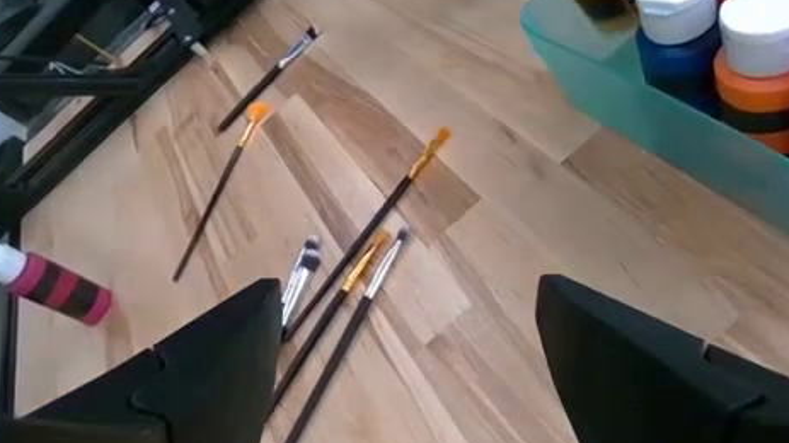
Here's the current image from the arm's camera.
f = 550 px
(1) Is nudging the paintbrush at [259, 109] to the right in the camera frame the way to close the gap between it and the gripper?
Solution: Yes
(2) Pushing the paintbrush leftward: does that bring it nearer the image centre?
Solution: No
